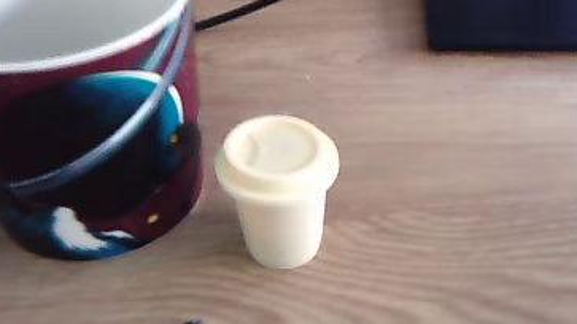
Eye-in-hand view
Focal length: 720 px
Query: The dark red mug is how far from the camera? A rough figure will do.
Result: about 19 centimetres
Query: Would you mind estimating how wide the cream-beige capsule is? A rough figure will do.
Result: about 3 centimetres
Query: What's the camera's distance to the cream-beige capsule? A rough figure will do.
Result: about 21 centimetres
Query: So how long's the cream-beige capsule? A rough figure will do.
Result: about 5 centimetres
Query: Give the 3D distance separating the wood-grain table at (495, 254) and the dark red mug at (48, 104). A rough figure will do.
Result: about 15 centimetres
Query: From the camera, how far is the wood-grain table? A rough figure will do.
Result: about 25 centimetres
